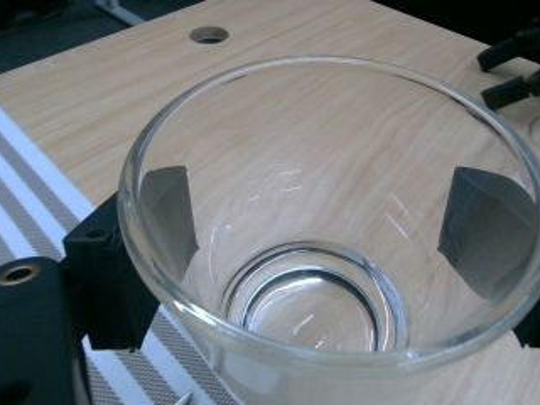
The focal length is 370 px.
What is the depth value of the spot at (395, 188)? About 0.134m
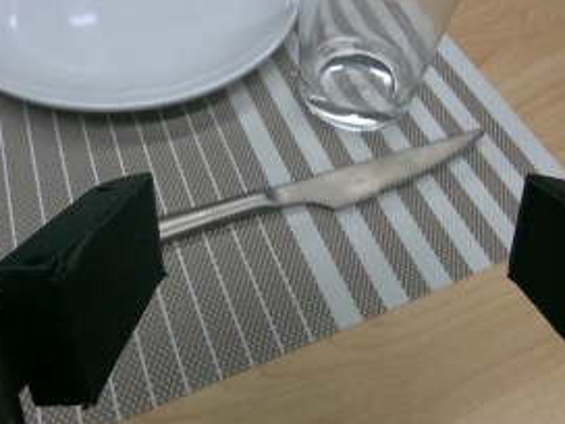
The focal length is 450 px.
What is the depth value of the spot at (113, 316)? About 0.083m
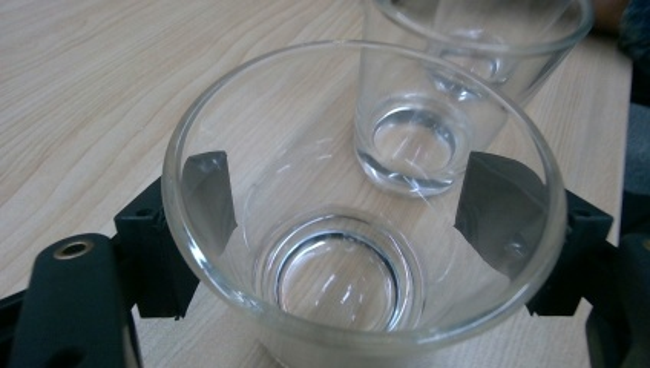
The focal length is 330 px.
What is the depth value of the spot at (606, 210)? About 0.167m
